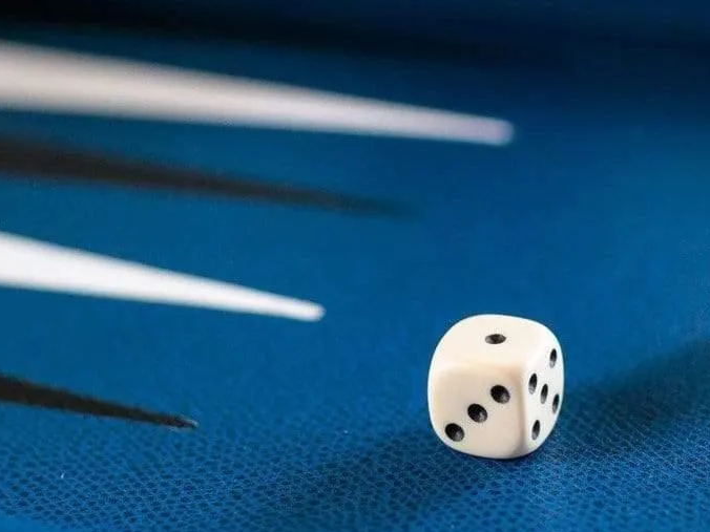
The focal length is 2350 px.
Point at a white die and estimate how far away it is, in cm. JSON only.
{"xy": [496, 385], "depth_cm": 28.6}
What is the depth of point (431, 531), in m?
0.284
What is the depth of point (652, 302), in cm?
32.5
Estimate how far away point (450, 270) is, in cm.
33.8
